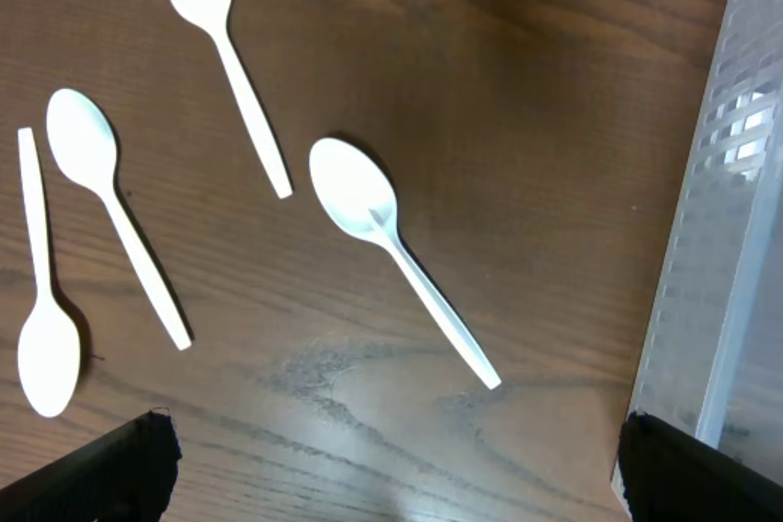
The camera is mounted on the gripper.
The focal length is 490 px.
Right now, the white plastic spoon at (49, 344) is 27 centimetres from the gripper tips.
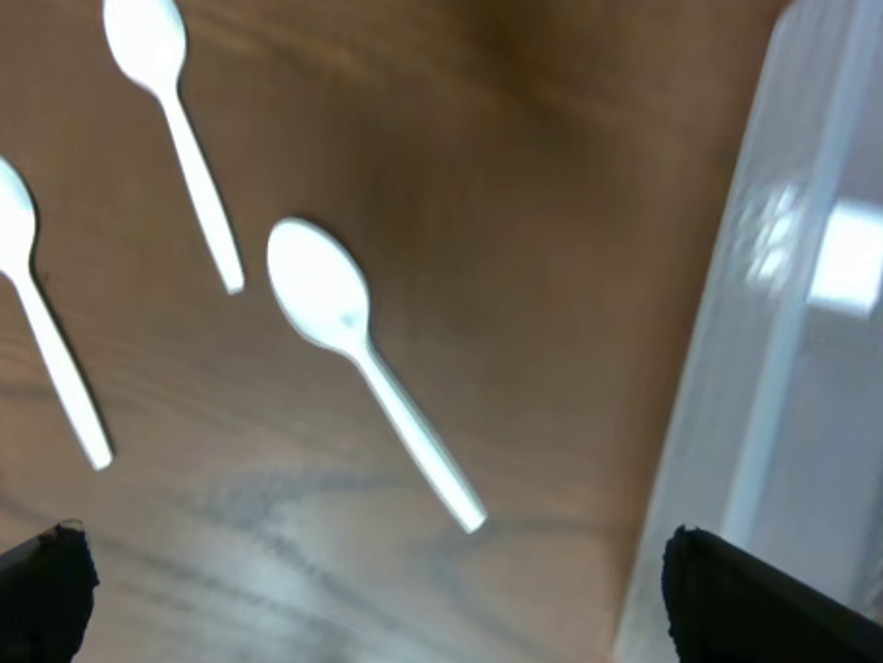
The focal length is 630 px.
Right now, the white container at (797, 415) is 28 centimetres from the gripper tips.
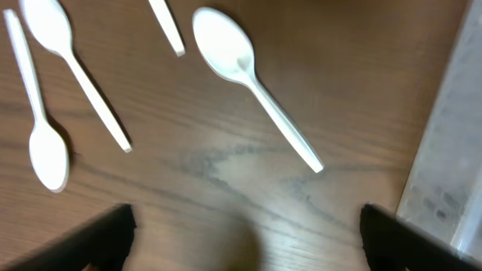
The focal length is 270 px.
Right now, the white plastic spoon at (41, 8) is 26 centimetres from the gripper tips.
